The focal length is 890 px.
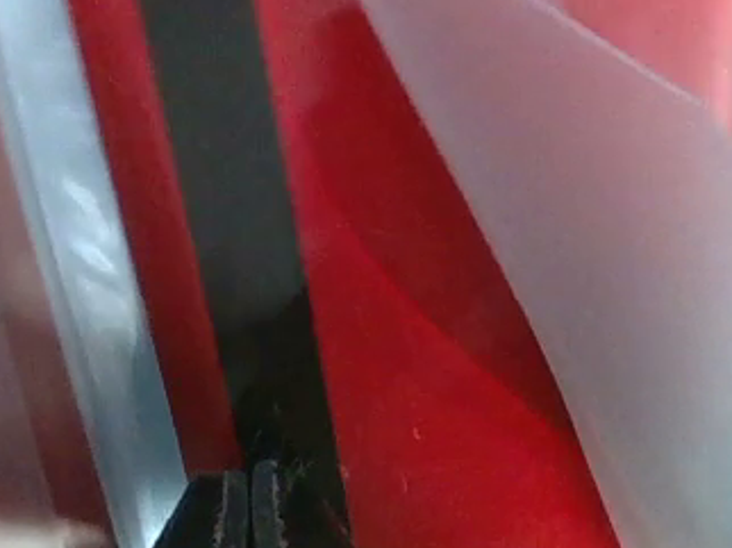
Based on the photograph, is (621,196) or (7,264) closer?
(7,264)

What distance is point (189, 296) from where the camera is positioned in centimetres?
9.1

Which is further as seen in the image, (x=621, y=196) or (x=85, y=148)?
(x=621, y=196)

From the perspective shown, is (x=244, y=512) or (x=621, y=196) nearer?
(x=244, y=512)

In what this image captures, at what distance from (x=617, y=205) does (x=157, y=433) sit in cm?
5.9

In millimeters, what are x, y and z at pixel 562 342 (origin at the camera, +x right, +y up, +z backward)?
(23, -8, -111)

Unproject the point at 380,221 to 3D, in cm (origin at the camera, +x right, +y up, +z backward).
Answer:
(0.1, 0.6, -10.1)

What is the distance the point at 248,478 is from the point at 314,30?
0.047 m

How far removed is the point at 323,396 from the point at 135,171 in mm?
34

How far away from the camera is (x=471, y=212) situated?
0.346 feet

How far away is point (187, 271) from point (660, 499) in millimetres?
63

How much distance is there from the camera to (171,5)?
8.4cm

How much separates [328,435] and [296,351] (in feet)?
0.037

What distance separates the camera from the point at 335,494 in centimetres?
10.5

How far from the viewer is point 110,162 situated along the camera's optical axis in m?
0.083

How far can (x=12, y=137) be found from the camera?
7.7 centimetres

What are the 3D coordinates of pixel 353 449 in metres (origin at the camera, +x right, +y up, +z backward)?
(-0.002, -0.020, -0.105)

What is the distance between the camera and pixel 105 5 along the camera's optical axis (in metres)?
0.080

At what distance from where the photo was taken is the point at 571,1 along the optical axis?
11.6 cm

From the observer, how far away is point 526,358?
0.112 m

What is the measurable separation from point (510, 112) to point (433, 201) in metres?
0.014
